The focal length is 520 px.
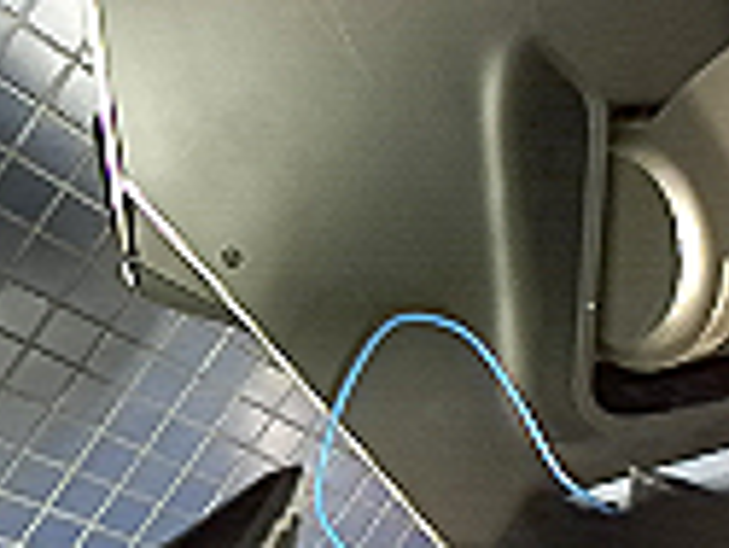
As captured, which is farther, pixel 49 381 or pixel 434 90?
pixel 49 381

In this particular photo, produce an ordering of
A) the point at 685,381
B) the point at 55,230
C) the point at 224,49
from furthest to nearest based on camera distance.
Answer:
the point at 55,230
the point at 685,381
the point at 224,49

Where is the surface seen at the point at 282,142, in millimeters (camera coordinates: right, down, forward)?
(-39, -63, 252)

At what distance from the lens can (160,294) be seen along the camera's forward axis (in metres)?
0.332

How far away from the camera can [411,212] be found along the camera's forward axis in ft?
0.891

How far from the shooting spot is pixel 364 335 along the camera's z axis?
0.270m

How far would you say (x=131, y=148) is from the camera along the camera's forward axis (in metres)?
0.236

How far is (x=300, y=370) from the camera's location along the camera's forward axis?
0.260 m

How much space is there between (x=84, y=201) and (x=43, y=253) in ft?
0.212

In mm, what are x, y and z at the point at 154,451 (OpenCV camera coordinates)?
(-236, 200, 582)

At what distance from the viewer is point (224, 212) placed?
246 mm

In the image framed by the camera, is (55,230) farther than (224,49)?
Yes

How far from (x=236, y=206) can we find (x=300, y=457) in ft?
1.534

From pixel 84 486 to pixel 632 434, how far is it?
55.4 centimetres

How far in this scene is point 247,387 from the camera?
1.960 feet

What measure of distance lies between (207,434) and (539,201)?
47.6 centimetres

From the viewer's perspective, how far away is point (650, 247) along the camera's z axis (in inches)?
9.42

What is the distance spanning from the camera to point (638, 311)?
0.250 meters

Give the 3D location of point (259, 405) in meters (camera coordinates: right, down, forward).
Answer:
(-0.123, 0.153, 0.606)

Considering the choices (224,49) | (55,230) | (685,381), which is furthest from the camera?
(55,230)

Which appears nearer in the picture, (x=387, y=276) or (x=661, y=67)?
(x=387, y=276)

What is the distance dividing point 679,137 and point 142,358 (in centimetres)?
51.9

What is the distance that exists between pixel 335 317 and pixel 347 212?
0.053m
